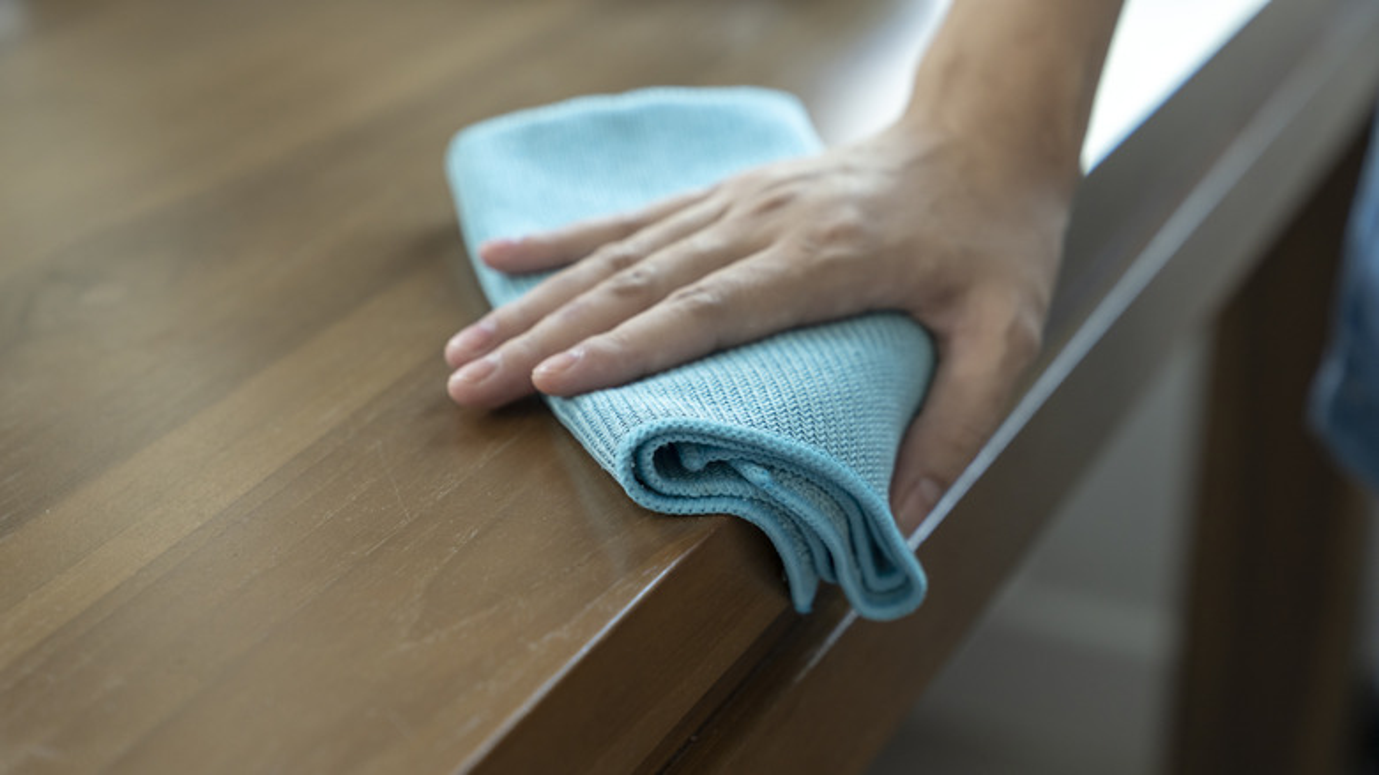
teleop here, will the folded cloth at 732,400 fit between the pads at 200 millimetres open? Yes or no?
Yes
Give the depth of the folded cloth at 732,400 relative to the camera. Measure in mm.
~557 millimetres
